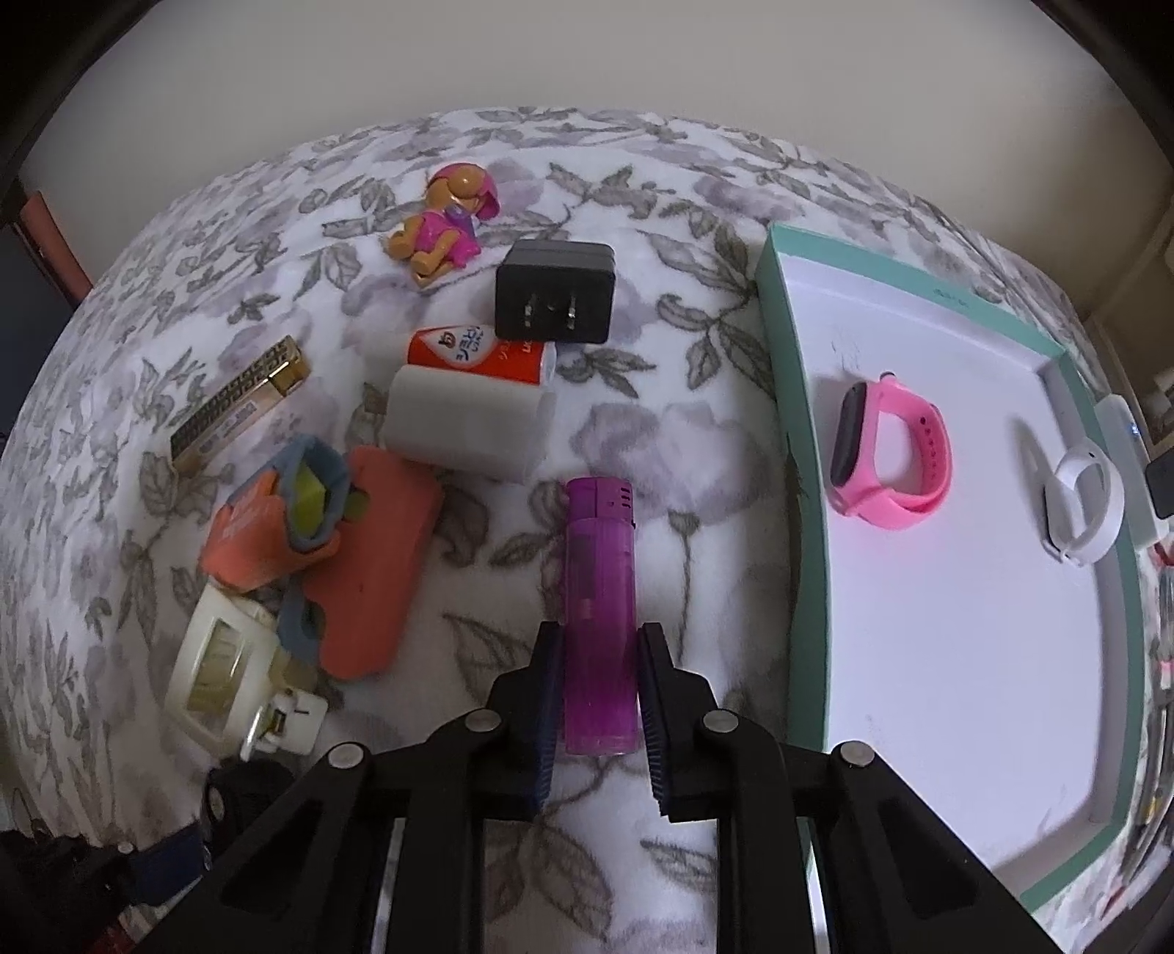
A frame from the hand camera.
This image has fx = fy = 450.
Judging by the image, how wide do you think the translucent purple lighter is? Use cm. About 1.8 cm
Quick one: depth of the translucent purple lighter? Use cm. About 12.2 cm
